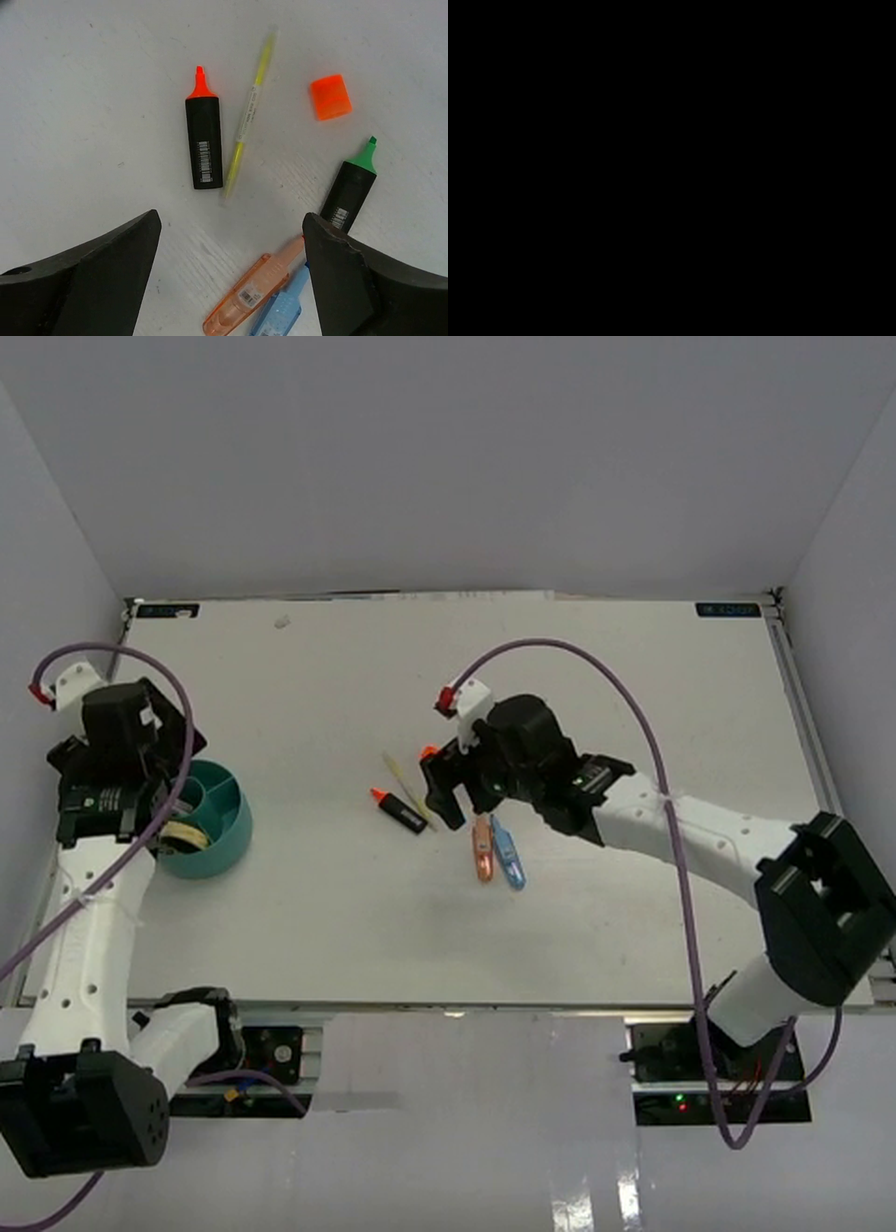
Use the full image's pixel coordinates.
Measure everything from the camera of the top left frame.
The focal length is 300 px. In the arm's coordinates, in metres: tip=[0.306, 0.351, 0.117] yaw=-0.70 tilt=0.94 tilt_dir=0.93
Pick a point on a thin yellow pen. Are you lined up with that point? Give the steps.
Thin yellow pen: pixel (250, 113)
Spot straight below the gripper: (245, 211)
Error right in the picture ≈ 0.004 m
Error up in the picture ≈ 0.081 m
Picture right, in the arm's axes = (cos(yaw), sin(yaw)) = (cos(-0.70), sin(-0.70)) = (0.765, -0.644)
Picture up, in the arm's axes = (-sin(yaw), cos(yaw)) = (0.644, 0.765)
Move = error right × picture right + error up × picture up = 0.004 × (0.765, -0.644) + 0.081 × (0.644, 0.765) = (0.055, 0.059) m
Target = tip + move = (0.306, 0.351) + (0.055, 0.059) = (0.361, 0.410) m
Length of the move = √(0.055² + 0.059²) = 0.081 m
Lined up (within 0.02 m)? 0.081 ≥ 0.02, so no
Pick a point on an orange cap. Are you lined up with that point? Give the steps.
Orange cap: pixel (332, 97)
Spot straight below the gripper: (245, 211)
Error right in the picture ≈ 0.069 m
Error up in the picture ≈ 0.090 m
Picture right, in the arm's axes = (cos(yaw), sin(yaw)) = (cos(-0.70), sin(-0.70)) = (0.765, -0.644)
Picture up, in the arm's axes = (-sin(yaw), cos(yaw)) = (0.644, 0.765)
Move = error right × picture right + error up × picture up = 0.069 × (0.765, -0.644) + 0.090 × (0.644, 0.765) = (0.111, 0.024) m
Target = tip + move = (0.306, 0.351) + (0.111, 0.024) = (0.417, 0.375) m
Length of the move = √(0.111² + 0.024²) = 0.114 m
Lined up (within 0.02 m)? 0.114 ≥ 0.02, so no
